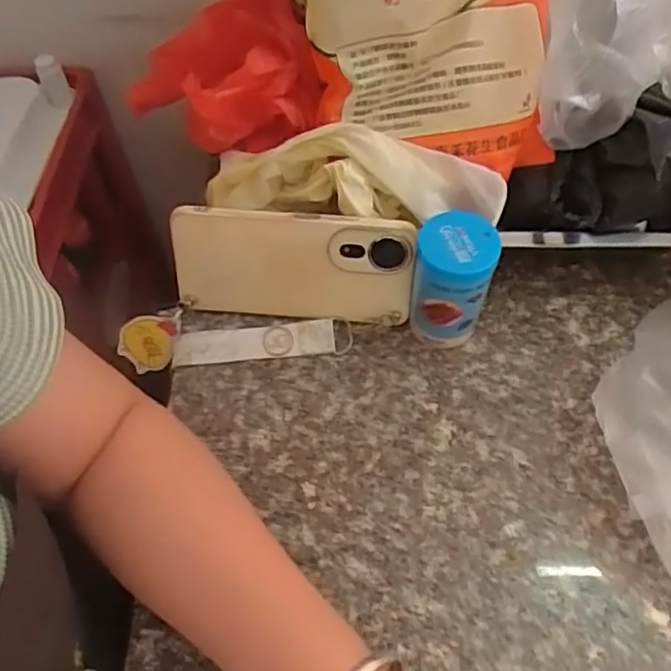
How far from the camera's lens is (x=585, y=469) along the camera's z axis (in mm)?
389

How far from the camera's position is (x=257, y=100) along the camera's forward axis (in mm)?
427

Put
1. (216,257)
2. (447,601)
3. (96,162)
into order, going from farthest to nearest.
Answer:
(96,162) > (216,257) > (447,601)

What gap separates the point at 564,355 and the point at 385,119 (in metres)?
0.201

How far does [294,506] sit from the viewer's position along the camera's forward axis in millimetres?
381

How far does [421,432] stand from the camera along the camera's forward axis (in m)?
0.404

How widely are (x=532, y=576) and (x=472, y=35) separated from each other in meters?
0.326

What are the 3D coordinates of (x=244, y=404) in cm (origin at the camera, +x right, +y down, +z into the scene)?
(-6.1, 4.6, 41.6)

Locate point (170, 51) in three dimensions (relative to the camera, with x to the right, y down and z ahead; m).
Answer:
(-0.124, -0.212, 0.467)

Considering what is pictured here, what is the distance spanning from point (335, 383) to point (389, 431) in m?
0.050

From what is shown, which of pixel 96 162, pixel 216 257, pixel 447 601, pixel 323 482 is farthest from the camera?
pixel 96 162

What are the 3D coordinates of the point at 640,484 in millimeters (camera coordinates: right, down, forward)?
(169, 83, 345)

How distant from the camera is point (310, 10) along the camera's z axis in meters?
0.429

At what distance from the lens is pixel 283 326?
0.443m

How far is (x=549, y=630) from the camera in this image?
1.120ft

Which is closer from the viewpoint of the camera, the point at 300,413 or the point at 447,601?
the point at 447,601

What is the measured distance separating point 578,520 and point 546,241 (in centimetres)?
18.4

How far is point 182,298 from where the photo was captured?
0.444 m

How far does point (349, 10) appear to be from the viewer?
1.294 ft

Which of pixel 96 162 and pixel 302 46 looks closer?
pixel 302 46

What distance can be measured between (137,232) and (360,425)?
1.447 feet

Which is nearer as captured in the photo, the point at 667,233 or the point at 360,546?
the point at 360,546

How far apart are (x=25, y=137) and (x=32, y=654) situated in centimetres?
49.5
